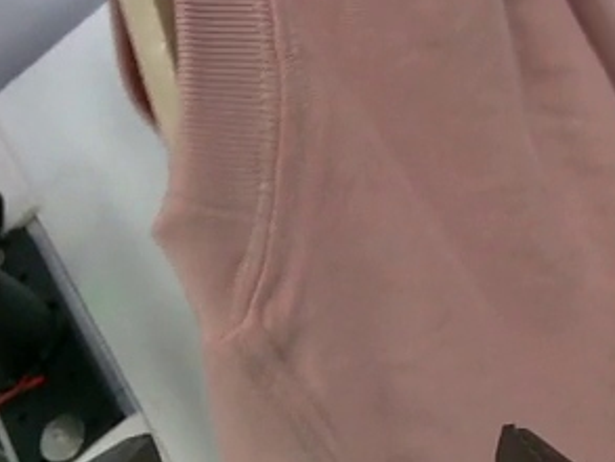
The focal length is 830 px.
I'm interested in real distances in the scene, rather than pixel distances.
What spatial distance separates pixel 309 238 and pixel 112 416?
0.353 m

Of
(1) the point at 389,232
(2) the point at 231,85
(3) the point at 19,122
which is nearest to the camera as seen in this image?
(2) the point at 231,85

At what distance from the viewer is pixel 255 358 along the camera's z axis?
177mm

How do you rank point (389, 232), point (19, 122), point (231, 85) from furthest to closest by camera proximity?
1. point (19, 122)
2. point (389, 232)
3. point (231, 85)

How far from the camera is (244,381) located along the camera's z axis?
0.180 meters

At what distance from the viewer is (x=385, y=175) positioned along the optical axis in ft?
0.633

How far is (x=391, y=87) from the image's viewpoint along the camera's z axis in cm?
19.5

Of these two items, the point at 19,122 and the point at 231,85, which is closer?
the point at 231,85

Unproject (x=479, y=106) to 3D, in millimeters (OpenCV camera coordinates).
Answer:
(43, -31, 211)

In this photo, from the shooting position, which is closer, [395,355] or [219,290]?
[219,290]

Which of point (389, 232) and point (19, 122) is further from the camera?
point (19, 122)

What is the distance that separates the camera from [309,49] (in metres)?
0.173

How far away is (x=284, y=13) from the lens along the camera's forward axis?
6.46 inches

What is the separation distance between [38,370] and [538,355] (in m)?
0.376

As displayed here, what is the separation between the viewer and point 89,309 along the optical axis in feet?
1.813

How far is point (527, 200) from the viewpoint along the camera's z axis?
22.8 cm

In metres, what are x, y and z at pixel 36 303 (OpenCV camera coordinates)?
(-0.169, 0.046, 0.527)

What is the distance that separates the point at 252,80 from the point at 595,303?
145mm

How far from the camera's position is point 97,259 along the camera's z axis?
57.4cm

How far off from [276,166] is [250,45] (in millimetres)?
23

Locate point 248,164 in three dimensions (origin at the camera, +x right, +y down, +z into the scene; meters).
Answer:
(-0.011, -0.012, 0.164)

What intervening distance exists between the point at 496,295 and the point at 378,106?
2.69 inches
